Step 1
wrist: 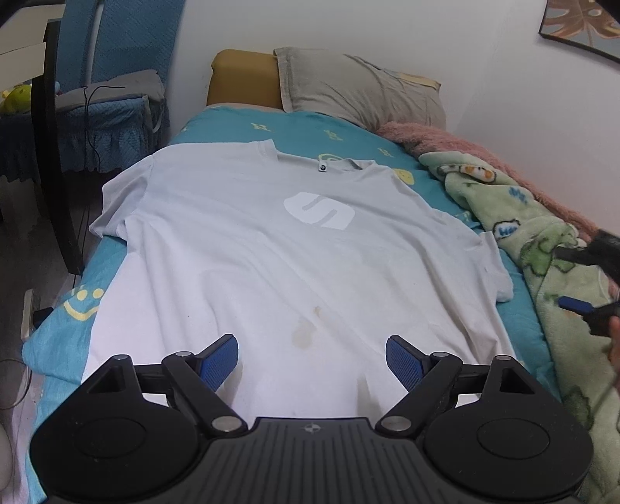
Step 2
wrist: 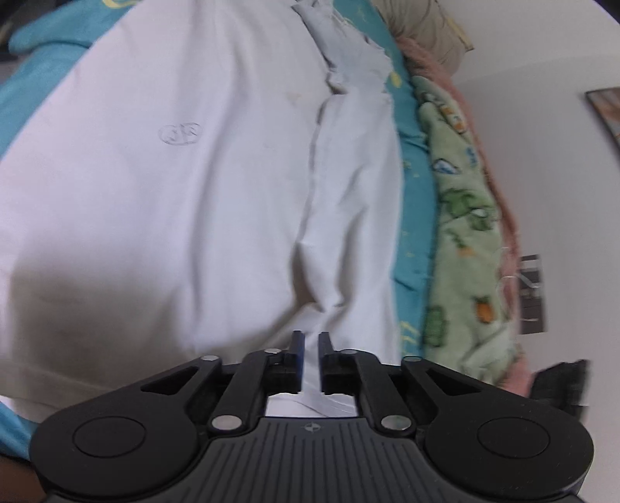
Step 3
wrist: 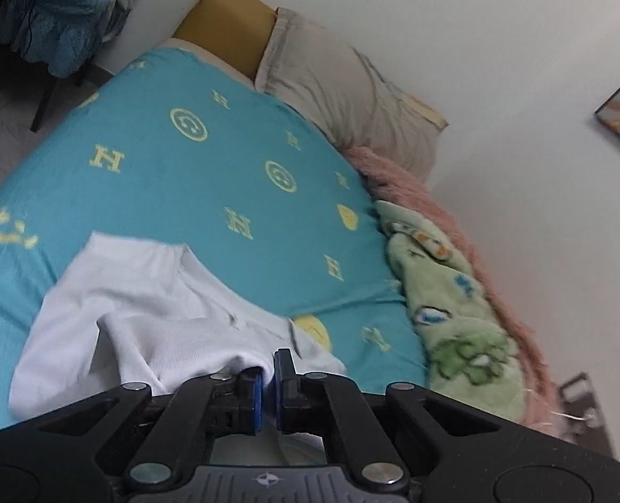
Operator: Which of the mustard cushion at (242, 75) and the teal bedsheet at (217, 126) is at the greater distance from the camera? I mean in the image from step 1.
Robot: The more distant is the mustard cushion.
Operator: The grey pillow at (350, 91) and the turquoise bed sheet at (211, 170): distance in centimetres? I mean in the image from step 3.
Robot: They're about 62.8cm apart.
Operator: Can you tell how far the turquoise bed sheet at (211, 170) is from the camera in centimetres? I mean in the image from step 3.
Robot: Looks like 58.6cm.
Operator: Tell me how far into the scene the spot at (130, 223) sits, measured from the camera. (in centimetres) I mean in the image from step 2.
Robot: Roughly 12.2cm from the viewpoint.
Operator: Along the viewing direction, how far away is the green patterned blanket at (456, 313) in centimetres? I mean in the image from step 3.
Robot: It's 79.9cm away.
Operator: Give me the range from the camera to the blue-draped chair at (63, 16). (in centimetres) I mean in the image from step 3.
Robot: Estimated at 65.5cm.
